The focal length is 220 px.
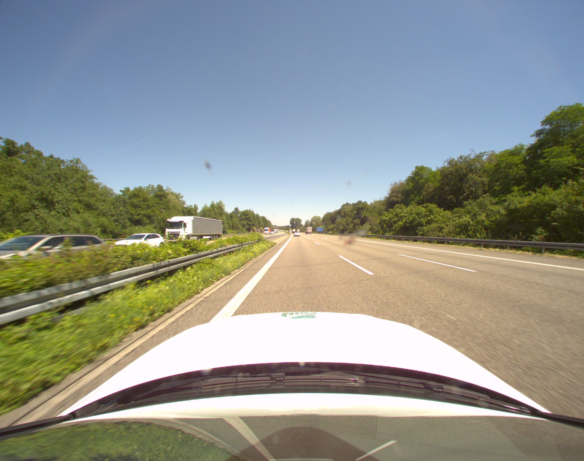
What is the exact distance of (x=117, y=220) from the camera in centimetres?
3022

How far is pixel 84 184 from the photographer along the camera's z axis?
31.5 metres

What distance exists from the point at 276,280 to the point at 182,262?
3011 millimetres

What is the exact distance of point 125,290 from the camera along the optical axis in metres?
4.56

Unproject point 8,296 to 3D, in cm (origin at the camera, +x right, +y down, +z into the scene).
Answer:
(-347, 80, 264)

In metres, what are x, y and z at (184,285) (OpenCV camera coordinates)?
(-2.76, 1.39, 5.41)

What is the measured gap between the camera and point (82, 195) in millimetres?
29031

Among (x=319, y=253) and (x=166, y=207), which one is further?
(x=166, y=207)

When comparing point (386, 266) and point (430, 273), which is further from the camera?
point (386, 266)

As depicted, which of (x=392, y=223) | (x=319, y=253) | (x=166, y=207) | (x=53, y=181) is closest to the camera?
(x=319, y=253)

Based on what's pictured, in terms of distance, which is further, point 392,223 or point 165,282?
point 392,223

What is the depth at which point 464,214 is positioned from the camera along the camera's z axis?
22920 mm

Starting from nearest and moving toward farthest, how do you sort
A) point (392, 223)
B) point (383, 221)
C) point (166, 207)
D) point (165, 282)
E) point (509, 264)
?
point (165, 282) < point (509, 264) < point (392, 223) < point (383, 221) < point (166, 207)

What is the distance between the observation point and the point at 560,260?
32.4 ft

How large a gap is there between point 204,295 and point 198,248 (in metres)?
3.44

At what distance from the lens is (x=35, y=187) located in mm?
22689

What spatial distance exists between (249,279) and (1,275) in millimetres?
4866

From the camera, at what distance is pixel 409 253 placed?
44.4 ft

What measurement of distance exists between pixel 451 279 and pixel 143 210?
5658 centimetres

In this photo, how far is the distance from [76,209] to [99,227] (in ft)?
9.58

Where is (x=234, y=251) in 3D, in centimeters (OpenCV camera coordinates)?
(-357, 130, 1259)

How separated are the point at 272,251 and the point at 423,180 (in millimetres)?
53060

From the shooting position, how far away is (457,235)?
862 inches
